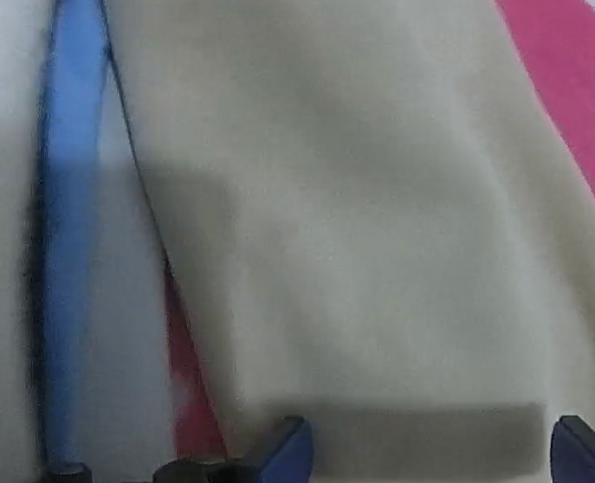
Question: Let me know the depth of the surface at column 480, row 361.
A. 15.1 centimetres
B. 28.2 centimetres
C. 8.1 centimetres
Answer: A

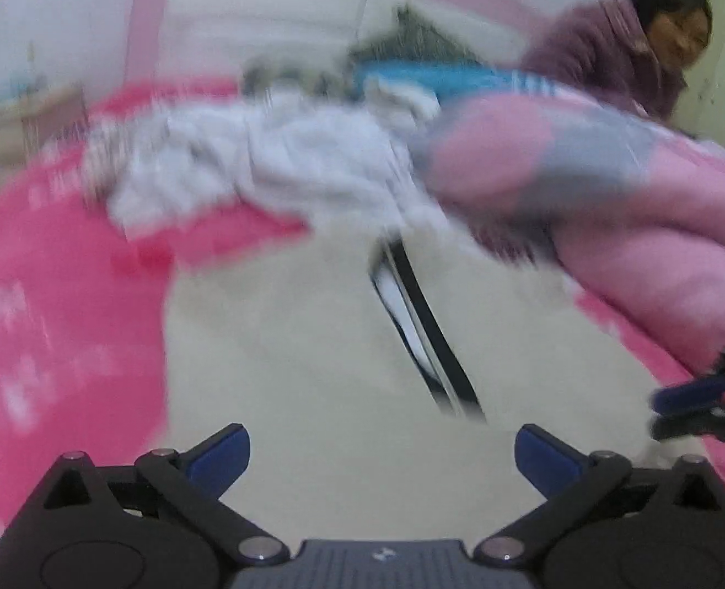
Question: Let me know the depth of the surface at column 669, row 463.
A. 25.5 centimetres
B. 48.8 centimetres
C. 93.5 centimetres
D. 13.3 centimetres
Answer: A

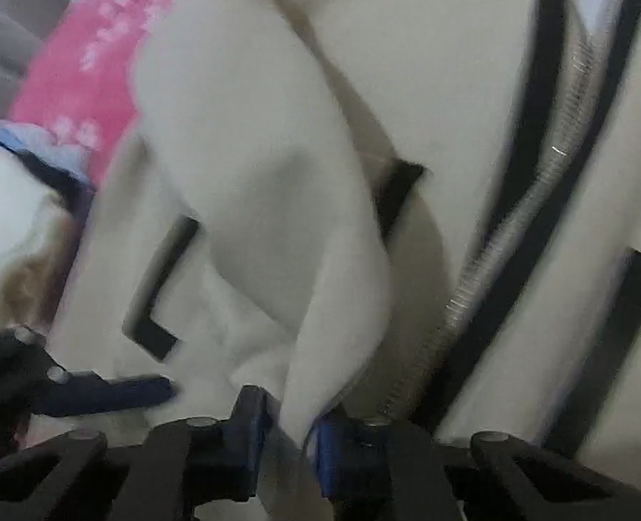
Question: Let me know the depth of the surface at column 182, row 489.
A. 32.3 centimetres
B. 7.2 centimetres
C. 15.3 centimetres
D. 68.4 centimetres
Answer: B

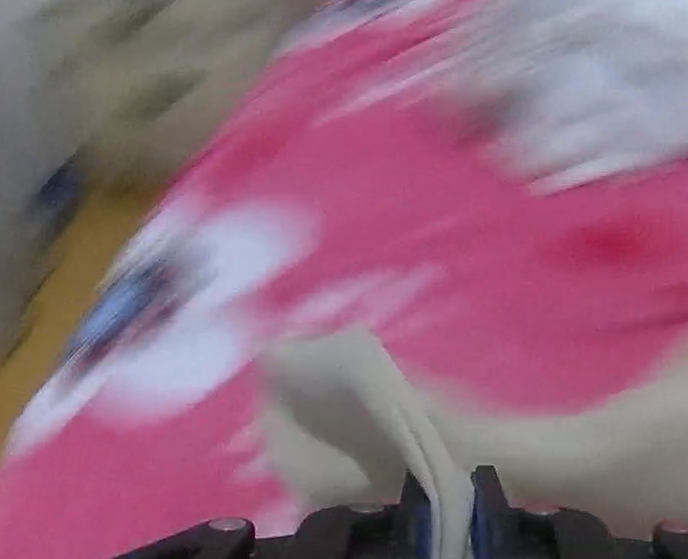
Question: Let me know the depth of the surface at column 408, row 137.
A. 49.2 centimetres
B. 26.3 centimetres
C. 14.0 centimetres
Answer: A

